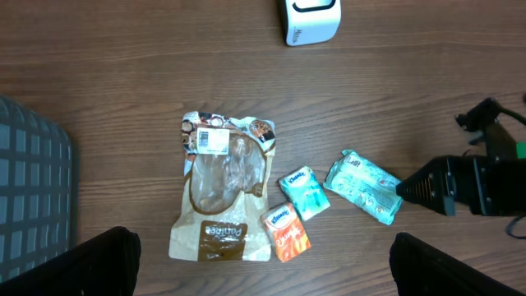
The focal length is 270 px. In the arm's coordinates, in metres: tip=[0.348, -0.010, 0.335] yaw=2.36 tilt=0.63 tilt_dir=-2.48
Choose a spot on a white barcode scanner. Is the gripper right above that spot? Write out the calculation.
White barcode scanner: at (311, 16)
Going straight down, the gripper lands at: (244, 204)
Offset right in the picture ~ 0.099 m
Offset up in the picture ~ 0.292 m
Picture right, in the arm's axes = (cos(yaw), sin(yaw)) = (cos(2.36), sin(2.36)) = (-0.710, 0.704)
Picture up, in the arm's axes = (-sin(yaw), cos(yaw)) = (-0.704, -0.710)
Move = offset right * picture right + offset up * picture up = 0.099 * (-0.710, 0.704) + 0.292 * (-0.704, -0.710) = (-0.276, -0.138) m
Goal = tip + move = (0.348, -0.010) + (-0.276, -0.138) = (0.072, -0.148) m
Distance to move = sqrt((-0.276)**2 + (-0.138)**2) = 0.309 m
Lined up (within 0.02 m)? 0.309 >= 0.02, so no
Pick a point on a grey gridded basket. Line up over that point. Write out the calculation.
Grey gridded basket: at (37, 197)
Going straight down, the gripper lands at: (244, 204)
Offset right in the picture ~ -0.240 m
Offset up in the picture ~ 0.010 m
Picture right, in the arm's axes = (cos(yaw), sin(yaw)) = (cos(2.36), sin(2.36)) = (-0.710, 0.704)
Picture up, in the arm's axes = (-sin(yaw), cos(yaw)) = (-0.704, -0.710)
Move = offset right * picture right + offset up * picture up = -0.240 * (-0.710, 0.704) + 0.010 * (-0.704, -0.710) = (0.163, -0.176) m
Goal = tip + move = (0.348, -0.010) + (0.163, -0.176) = (0.511, -0.186) m
Distance to move = sqrt(0.163**2 + (-0.176)**2) = 0.240 m
Lined up to begin with (within 0.02 m)? 0.240 >= 0.02, so no
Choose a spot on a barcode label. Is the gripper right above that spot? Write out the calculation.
Barcode label: at (212, 136)
Going straight down, the gripper lands at: (244, 204)
Offset right in the picture ~ -0.051 m
Offset up in the picture ~ 0.102 m
Picture right, in the arm's axes = (cos(yaw), sin(yaw)) = (cos(2.36), sin(2.36)) = (-0.710, 0.704)
Picture up, in the arm's axes = (-sin(yaw), cos(yaw)) = (-0.704, -0.710)
Move = offset right * picture right + offset up * picture up = -0.051 * (-0.710, 0.704) + 0.102 * (-0.704, -0.710) = (-0.036, -0.108) m
Goal = tip + move = (0.348, -0.010) + (-0.036, -0.108) = (0.312, -0.118) m
Distance to move = sqrt((-0.036)**2 + (-0.108)**2) = 0.114 m
Lined up (within 0.02 m)? 0.114 >= 0.02, so no
